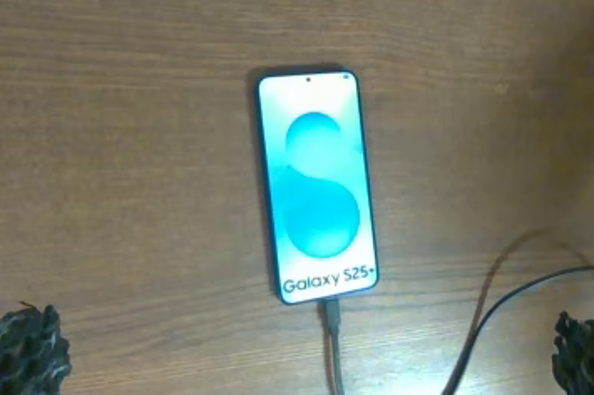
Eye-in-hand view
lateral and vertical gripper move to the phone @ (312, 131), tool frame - Left by 7 millimeters and down by 83 millimeters.
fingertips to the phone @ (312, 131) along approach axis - 278 millimeters.
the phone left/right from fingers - Left by 7 millimeters.
